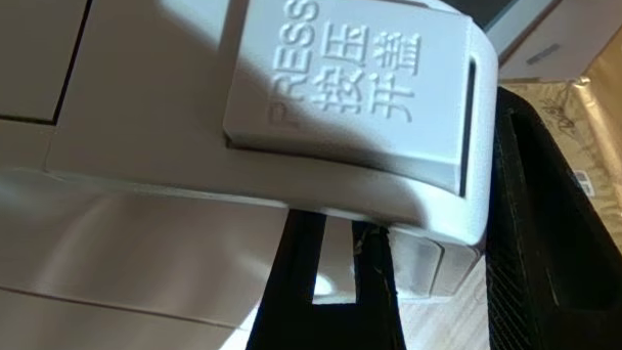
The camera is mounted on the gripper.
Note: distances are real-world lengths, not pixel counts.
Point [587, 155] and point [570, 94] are 3.8 cm apart.
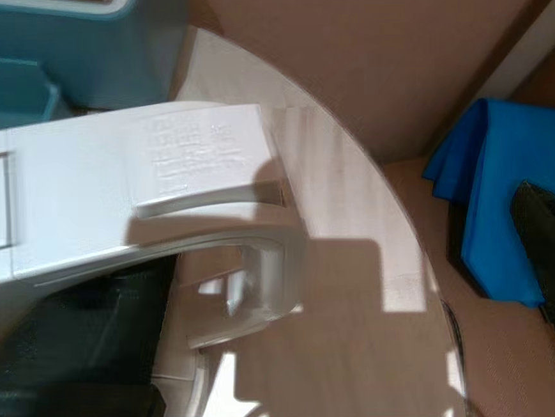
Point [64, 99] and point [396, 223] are 22.2 cm apart.
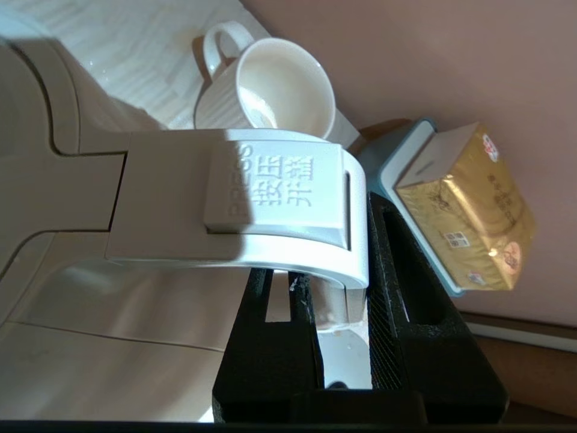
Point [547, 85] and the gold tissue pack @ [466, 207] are 12.0 cm apart.
